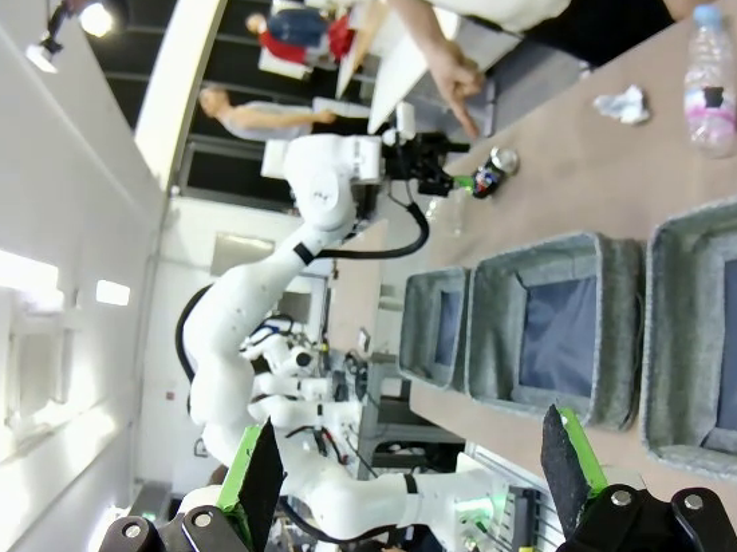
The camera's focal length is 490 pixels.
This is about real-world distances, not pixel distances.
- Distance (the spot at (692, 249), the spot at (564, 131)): 35.7 cm
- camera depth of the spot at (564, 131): 70.5 cm
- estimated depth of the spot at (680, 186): 46.7 cm
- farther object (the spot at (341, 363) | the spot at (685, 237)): the spot at (341, 363)
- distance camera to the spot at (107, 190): 354.4 cm
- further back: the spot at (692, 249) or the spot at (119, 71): the spot at (119, 71)
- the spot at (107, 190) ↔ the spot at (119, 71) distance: 238.3 cm
